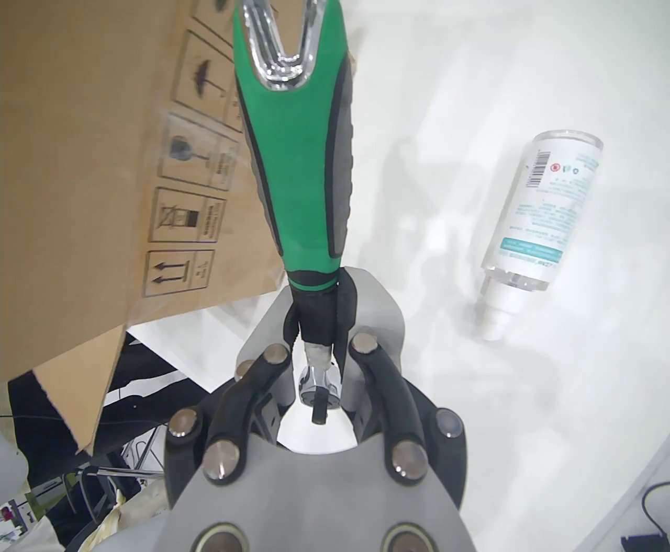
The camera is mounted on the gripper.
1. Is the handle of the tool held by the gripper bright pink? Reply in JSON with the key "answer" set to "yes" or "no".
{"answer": "no"}
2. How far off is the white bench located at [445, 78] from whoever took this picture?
19.6cm
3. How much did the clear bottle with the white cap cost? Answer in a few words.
Can't tell from the photo.
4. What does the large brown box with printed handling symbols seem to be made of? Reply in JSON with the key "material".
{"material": "cardboard"}
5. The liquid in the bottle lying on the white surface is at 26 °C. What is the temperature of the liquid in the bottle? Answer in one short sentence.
The liquid in the bottle is at 26 °C.
